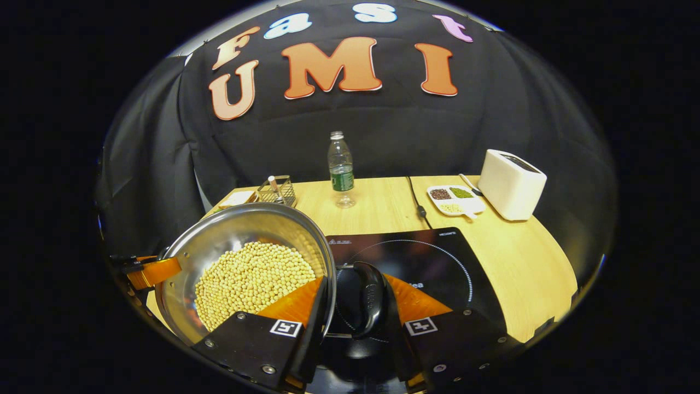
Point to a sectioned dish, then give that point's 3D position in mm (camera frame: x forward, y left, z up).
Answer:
(454, 198), at (452, -303, 9)

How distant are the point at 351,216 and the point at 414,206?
0.183 metres

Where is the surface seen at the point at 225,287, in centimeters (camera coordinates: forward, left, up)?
(18.5, 19.6, -15.2)

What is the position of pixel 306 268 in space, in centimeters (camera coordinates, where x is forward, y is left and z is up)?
(20.4, 5.7, -9.9)

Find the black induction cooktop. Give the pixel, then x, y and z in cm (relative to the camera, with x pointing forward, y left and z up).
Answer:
(421, 254), at (26.2, -11.7, -10.1)

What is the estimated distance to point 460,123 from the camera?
1.783 feet

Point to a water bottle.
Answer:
(341,169)

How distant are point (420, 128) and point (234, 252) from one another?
2.356ft

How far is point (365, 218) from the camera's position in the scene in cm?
45.6

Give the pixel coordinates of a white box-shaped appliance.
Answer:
(511, 183)

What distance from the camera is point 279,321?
0.211 feet

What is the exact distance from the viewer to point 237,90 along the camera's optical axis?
0.482m

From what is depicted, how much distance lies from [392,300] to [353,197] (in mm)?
433

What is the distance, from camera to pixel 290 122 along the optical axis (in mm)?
600

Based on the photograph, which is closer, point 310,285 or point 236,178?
point 310,285

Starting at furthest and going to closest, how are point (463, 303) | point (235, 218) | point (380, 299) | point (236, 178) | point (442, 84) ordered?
point (236, 178), point (442, 84), point (235, 218), point (463, 303), point (380, 299)

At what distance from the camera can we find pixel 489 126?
1.696 feet

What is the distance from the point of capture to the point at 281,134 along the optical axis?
2.070 feet

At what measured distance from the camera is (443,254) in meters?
0.251

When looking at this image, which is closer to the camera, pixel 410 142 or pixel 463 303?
pixel 463 303

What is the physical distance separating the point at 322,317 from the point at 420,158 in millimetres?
706

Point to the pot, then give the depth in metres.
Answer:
(240, 224), 0.252 metres
